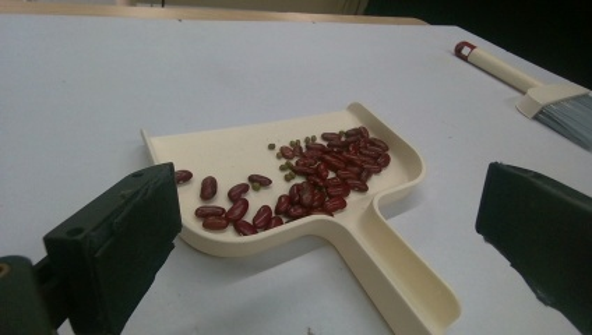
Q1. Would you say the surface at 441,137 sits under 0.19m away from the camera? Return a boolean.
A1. false

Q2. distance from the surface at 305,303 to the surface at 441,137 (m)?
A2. 0.219m

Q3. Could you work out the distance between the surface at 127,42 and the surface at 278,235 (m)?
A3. 0.260m

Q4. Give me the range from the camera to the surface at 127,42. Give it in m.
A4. 0.292m

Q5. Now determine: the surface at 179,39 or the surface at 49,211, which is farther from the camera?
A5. the surface at 179,39

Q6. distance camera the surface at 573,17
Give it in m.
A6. 0.738m

